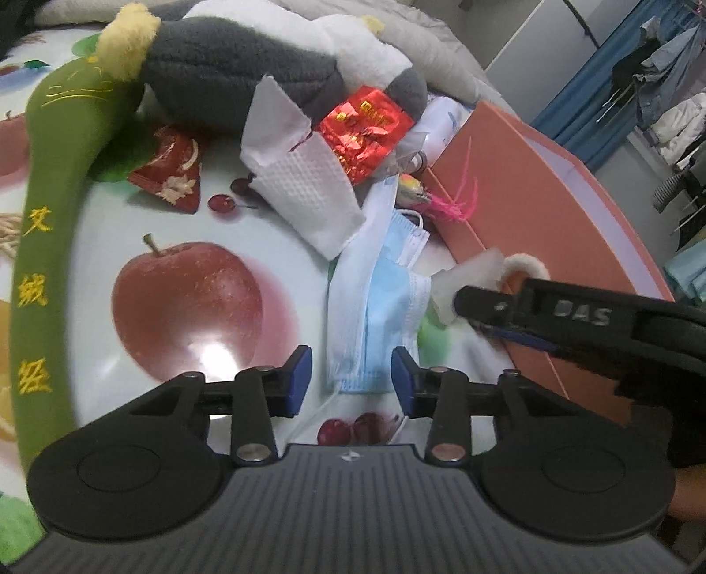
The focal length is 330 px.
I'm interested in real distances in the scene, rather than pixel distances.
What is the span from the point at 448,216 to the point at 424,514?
0.27 meters

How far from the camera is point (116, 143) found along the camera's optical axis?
18.1cm

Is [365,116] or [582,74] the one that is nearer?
[365,116]

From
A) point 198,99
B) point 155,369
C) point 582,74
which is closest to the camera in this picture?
point 155,369

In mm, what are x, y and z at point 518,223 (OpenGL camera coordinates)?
(131, 42, -234)

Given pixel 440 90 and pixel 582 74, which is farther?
pixel 582 74

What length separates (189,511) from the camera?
0.04 meters

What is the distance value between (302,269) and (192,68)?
143mm

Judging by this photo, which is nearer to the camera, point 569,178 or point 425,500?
point 425,500

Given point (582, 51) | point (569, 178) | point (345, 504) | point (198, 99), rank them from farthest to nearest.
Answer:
point (582, 51) > point (569, 178) > point (198, 99) > point (345, 504)

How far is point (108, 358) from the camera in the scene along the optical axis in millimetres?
122

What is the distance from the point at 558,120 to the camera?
1.84m

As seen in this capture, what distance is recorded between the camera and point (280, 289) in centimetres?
18.9

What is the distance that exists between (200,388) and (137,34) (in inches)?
7.60

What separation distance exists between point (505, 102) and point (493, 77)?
105.8 centimetres

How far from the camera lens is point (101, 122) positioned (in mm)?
146

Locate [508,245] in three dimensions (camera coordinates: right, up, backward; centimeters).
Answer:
(12.5, 2.5, -24.3)

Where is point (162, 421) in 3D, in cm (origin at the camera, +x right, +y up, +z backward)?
(-4.4, -3.4, -6.3)

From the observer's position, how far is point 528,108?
188.0 cm

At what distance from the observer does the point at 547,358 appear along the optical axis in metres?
0.22

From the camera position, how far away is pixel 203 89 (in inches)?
6.30

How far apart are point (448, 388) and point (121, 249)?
0.580 feet

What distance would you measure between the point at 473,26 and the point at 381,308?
2.21 metres
